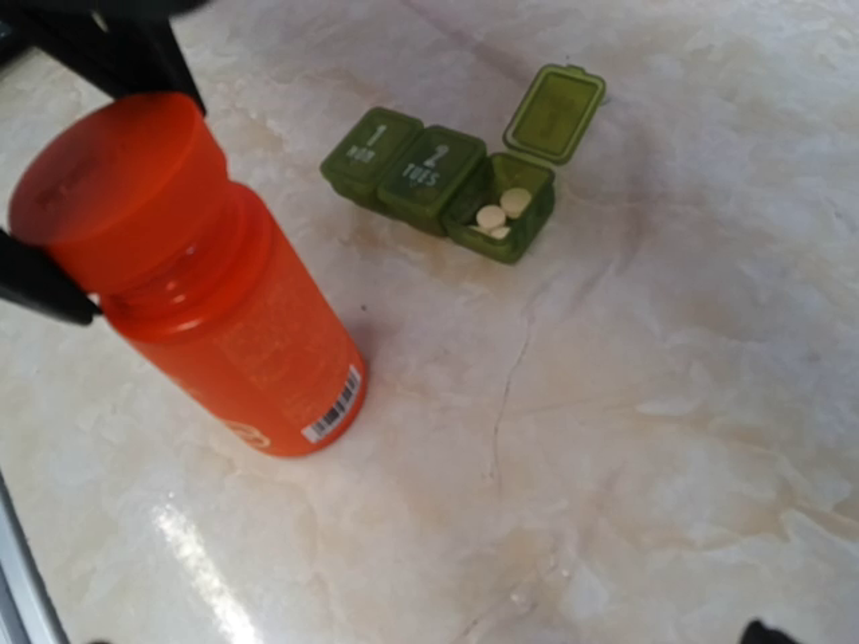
- How wide should I open the fingers to get around the orange bottle at (129, 197)?
- About 49 millimeters.
- what depth is the orange bottle at (129, 197) at
- That's 135 millimeters.
